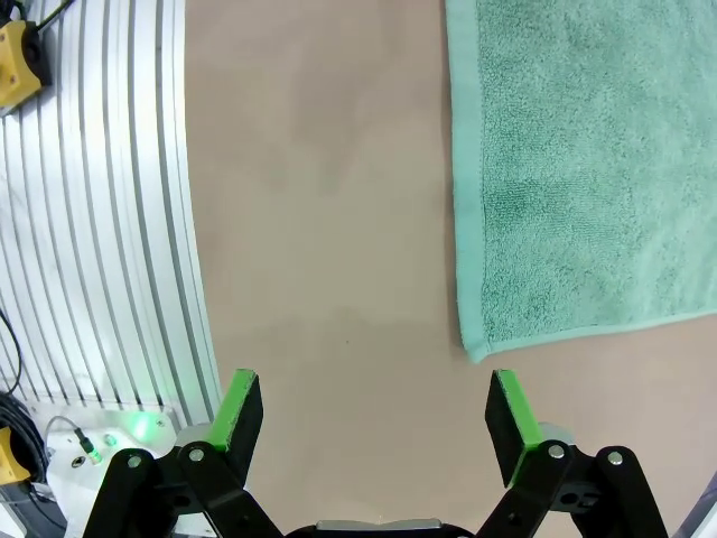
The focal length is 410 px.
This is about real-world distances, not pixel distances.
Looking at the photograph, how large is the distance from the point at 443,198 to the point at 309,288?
91 millimetres

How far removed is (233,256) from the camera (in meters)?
0.22

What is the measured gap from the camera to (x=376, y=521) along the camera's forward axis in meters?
0.30

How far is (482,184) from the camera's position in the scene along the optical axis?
21.7 cm

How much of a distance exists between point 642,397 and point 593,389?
67 mm

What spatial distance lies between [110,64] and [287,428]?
362 mm

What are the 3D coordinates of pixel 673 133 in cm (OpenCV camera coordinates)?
(21.8, -10.1, 20.8)

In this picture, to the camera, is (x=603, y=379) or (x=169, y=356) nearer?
(x=603, y=379)

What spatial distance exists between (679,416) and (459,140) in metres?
0.35

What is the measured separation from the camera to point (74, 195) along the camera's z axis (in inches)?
13.12

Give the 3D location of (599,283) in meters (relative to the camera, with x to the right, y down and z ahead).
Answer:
(0.162, 0.002, 0.242)

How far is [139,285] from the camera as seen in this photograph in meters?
0.37

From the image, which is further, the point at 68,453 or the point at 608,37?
the point at 68,453

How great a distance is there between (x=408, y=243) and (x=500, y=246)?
0.181ft

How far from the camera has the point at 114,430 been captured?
0.40 metres

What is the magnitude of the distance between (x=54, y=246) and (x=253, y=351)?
29.4cm

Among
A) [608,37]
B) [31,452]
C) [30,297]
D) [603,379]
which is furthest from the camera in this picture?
[31,452]

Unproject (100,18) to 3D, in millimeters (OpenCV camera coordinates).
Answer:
(-254, -255, 276)

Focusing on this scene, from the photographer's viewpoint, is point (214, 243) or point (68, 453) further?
point (68, 453)

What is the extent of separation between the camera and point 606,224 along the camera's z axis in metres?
0.23

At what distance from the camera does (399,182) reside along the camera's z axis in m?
0.21

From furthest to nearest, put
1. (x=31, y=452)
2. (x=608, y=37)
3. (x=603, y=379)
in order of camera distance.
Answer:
(x=31, y=452) > (x=603, y=379) > (x=608, y=37)

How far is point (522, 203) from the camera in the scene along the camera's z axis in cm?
22.1
